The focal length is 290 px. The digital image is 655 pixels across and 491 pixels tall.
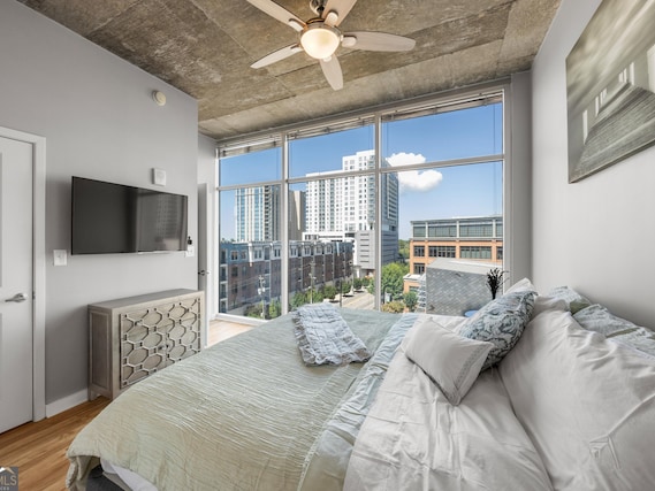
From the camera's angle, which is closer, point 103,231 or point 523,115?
point 103,231

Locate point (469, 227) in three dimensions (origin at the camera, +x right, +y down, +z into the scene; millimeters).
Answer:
(1561, -205, 3317)

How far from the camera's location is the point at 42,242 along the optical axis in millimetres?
2017

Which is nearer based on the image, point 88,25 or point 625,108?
point 625,108

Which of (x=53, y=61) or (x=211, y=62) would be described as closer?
(x=53, y=61)

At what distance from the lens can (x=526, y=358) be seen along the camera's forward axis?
3.66 feet

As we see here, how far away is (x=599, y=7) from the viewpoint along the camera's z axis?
5.11ft

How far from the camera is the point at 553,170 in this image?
239 cm

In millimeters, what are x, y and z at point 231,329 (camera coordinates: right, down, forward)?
(-1426, 1241, 4211)

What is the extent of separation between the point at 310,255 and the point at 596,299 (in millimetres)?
3152

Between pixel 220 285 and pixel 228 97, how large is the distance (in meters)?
2.84

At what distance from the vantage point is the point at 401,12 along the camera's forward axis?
2113mm

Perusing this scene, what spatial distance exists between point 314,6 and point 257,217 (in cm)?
303

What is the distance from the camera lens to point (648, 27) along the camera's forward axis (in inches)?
45.9

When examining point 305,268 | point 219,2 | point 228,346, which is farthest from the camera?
point 305,268

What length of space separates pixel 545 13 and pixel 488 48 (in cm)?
45

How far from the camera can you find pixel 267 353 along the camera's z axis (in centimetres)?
156

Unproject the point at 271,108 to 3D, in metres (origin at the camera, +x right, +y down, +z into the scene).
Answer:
(-0.72, -1.72, 3.62)

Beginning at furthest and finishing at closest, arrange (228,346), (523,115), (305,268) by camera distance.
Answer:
(305,268) → (523,115) → (228,346)

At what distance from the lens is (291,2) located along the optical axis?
1.95 m

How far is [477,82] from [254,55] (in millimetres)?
2328

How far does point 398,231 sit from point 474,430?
9.37ft

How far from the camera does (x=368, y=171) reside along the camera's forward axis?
3708 millimetres
